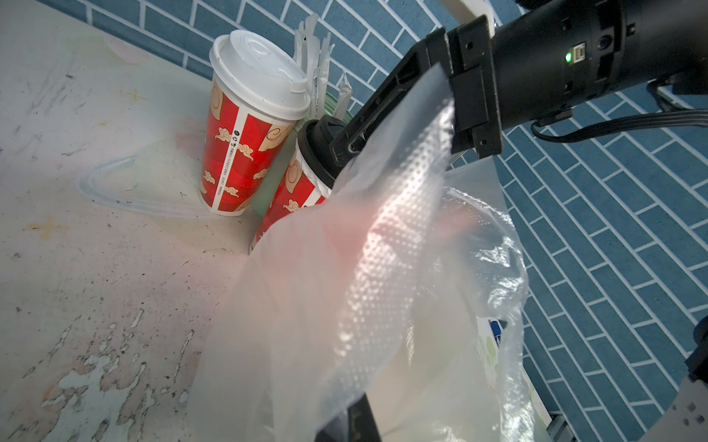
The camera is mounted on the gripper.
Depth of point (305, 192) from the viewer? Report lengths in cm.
Approx. 23.4 cm.
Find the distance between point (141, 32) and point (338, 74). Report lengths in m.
Approx. 0.341 m.
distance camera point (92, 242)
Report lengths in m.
Approx. 0.232 m.
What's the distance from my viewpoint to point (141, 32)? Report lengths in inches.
Approx. 15.4 in.
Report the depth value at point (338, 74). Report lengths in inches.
Approx. 21.4 in.
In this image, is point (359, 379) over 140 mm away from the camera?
No.
